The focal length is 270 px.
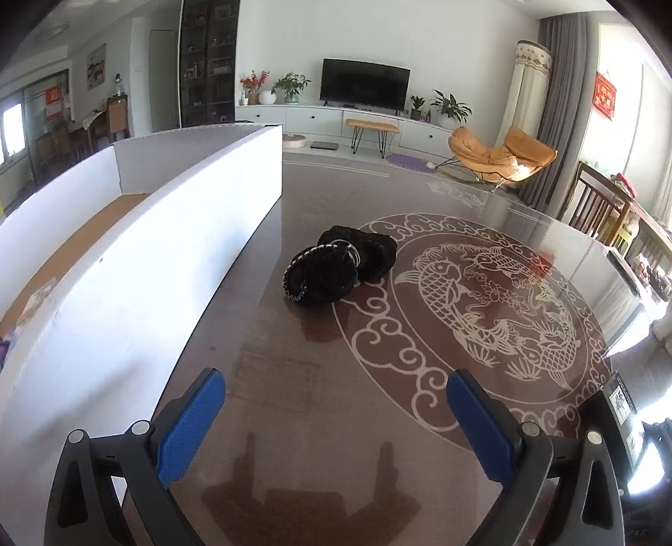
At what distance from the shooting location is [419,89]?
2220mm

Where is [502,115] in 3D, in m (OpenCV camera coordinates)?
(1.787, -1.755, 2.131)

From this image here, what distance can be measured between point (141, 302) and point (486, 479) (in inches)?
9.00

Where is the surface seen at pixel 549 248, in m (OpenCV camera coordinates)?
(0.376, -0.053, 0.363)

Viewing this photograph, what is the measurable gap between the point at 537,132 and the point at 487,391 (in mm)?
3008

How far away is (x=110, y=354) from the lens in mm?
90

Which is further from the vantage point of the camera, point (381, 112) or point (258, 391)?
point (381, 112)

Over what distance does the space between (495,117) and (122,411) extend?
329.5 cm

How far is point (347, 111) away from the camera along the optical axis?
2.368 m

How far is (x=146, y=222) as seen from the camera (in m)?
0.112

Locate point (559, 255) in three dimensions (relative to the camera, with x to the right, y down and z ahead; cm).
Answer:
(39.2, -4.1, 35.2)

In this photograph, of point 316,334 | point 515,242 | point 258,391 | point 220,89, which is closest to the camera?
point 258,391

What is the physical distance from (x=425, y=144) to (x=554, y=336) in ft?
8.901

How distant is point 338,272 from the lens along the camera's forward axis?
0.188m

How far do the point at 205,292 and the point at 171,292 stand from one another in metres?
0.047

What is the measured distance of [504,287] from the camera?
0.258 meters

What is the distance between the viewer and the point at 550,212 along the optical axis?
1.925 meters

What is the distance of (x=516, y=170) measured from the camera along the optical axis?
1486mm

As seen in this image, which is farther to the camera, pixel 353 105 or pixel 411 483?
pixel 353 105

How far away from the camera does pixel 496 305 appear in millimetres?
234

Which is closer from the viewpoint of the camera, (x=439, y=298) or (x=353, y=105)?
(x=439, y=298)

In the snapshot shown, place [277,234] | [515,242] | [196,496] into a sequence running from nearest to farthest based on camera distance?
[196,496], [277,234], [515,242]

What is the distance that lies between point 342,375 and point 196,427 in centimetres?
10.9
